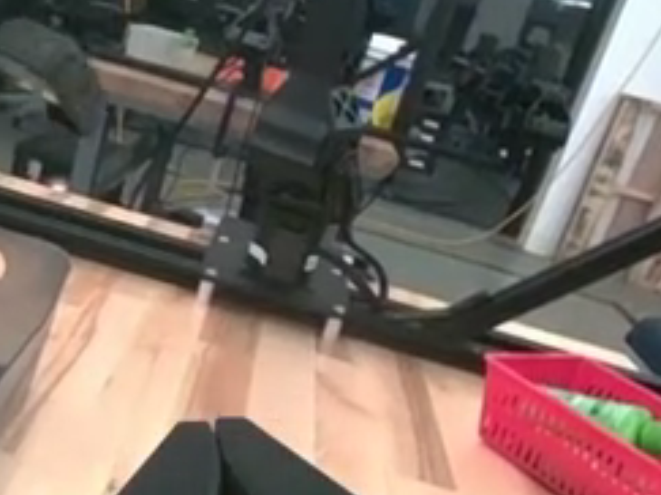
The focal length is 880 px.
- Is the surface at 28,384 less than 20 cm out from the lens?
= no
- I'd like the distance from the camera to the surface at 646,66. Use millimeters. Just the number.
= 4377
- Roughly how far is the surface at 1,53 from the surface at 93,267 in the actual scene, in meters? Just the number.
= 0.367
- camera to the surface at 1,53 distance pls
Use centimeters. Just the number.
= 36.2
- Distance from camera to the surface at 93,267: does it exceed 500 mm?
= yes
